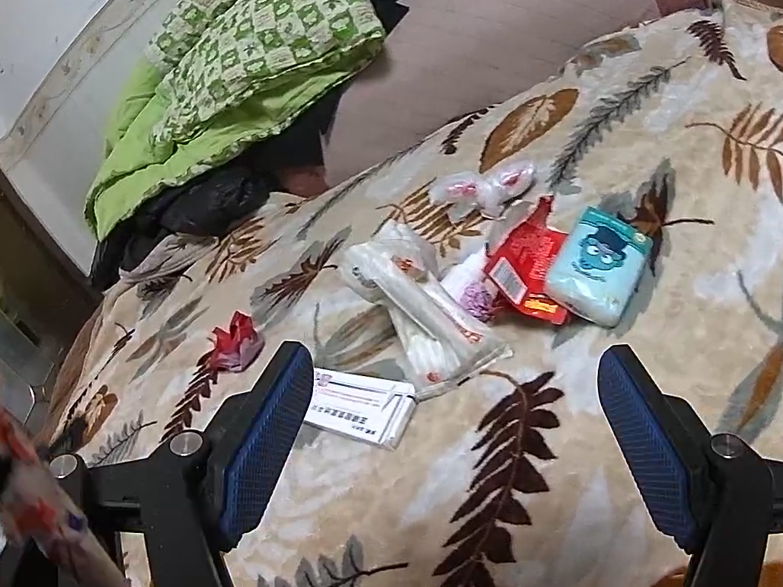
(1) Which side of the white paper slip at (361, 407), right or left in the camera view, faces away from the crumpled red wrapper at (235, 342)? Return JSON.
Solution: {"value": "right"}
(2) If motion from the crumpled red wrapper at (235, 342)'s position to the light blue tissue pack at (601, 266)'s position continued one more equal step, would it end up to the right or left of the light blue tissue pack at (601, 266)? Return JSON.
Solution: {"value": "right"}
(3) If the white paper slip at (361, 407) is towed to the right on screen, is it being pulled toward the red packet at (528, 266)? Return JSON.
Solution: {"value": "yes"}
